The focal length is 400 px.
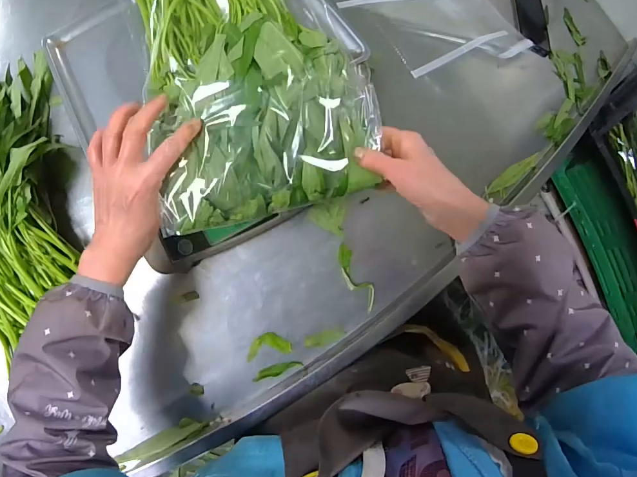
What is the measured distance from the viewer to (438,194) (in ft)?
1.07

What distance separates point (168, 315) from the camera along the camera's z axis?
1.539 ft

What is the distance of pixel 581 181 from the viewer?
0.79 metres

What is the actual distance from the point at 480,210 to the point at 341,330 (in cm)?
24.9

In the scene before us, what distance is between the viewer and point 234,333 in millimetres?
478

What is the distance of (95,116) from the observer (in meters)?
0.36

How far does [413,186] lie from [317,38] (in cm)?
18.0

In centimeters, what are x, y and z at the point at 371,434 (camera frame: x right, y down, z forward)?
(4.6, 14.3, 26.6)

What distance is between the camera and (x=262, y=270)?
494mm

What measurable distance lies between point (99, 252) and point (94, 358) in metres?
0.09

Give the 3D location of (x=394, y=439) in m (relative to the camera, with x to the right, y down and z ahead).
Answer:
(0.066, 0.151, 0.271)

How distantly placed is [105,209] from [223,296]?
21.1 centimetres

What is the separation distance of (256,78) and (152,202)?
14.6 cm

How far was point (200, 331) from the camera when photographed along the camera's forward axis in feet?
1.54

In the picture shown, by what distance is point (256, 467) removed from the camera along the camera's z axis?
0.850ft

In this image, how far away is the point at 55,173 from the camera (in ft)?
1.52

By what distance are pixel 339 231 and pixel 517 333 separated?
26.5 cm

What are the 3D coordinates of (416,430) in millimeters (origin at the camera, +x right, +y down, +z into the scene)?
(88, 155, 290)

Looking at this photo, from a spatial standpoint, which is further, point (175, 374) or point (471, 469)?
point (175, 374)
